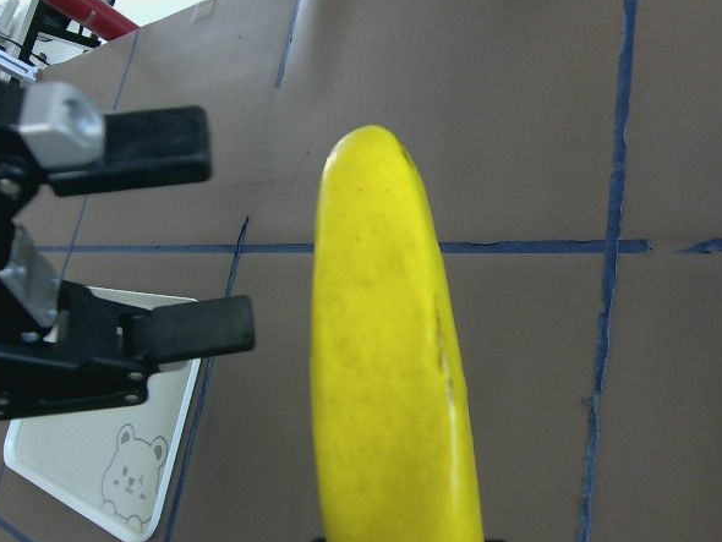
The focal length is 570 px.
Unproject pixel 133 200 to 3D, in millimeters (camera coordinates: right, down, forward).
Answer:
(-327, -102, 813)

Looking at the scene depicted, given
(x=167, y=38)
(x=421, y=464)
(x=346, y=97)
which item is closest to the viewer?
(x=421, y=464)

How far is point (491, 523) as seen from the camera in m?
0.395

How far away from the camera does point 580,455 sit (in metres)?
0.375

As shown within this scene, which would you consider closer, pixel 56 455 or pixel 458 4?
pixel 458 4

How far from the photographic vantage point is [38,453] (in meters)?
0.765

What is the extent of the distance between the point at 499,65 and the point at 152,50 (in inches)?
25.64

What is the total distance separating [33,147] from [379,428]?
15.9 cm

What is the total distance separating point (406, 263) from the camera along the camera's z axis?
12.3 centimetres

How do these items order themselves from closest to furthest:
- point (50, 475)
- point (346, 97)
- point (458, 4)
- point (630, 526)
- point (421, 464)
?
point (421, 464)
point (630, 526)
point (458, 4)
point (346, 97)
point (50, 475)

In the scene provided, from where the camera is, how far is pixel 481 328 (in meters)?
0.441

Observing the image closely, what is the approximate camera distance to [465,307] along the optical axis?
45.5cm

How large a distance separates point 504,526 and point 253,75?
59.2 cm

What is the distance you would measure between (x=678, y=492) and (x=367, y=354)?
0.311 m

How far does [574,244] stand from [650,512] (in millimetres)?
182

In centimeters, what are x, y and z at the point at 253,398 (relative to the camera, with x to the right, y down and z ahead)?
(-10.6, 12.7, 56.3)

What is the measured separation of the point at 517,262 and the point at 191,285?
1.318 ft

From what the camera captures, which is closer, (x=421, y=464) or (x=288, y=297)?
(x=421, y=464)

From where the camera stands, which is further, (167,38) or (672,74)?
(167,38)

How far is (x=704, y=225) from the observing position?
0.370 m

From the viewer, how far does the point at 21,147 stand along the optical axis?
192mm

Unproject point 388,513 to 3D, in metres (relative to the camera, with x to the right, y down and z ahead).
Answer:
(0.005, 0.048, 0.112)

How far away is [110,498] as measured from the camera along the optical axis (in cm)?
64.5
